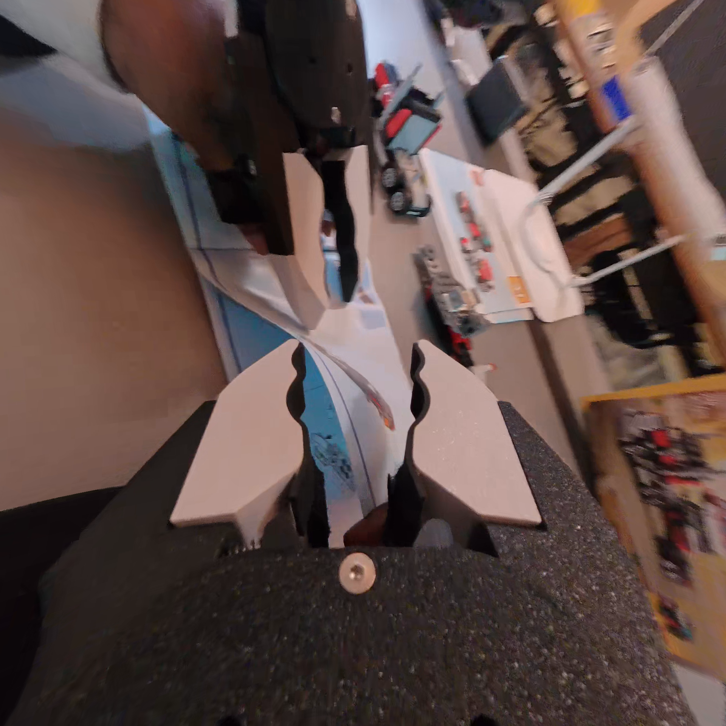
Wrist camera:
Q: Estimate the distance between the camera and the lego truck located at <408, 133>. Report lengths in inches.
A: 10.5 inches
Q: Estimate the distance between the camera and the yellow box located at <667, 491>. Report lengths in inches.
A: 12.2 inches
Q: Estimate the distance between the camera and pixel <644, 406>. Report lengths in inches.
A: 13.7 inches
